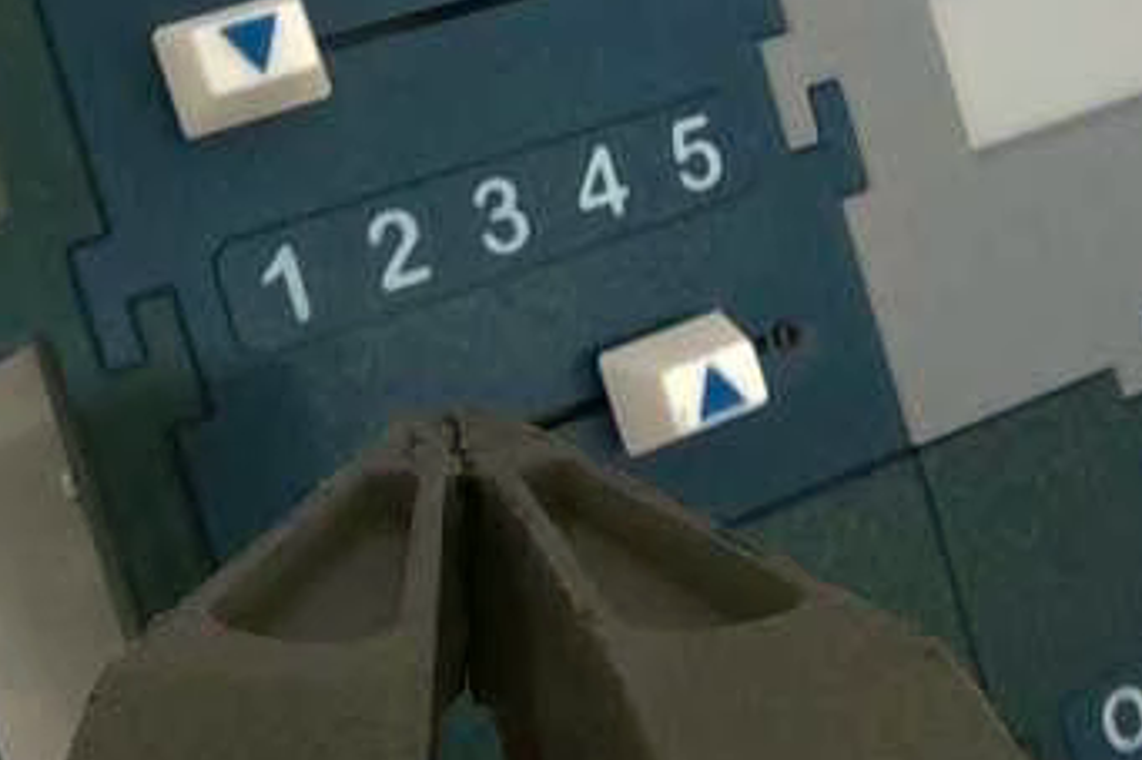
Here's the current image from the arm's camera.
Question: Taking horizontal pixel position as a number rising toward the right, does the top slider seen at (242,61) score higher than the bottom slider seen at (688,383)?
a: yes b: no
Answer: b

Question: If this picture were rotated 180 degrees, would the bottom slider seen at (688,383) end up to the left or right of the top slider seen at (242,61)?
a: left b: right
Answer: a

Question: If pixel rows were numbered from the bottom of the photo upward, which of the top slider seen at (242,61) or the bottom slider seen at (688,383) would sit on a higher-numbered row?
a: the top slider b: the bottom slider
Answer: a

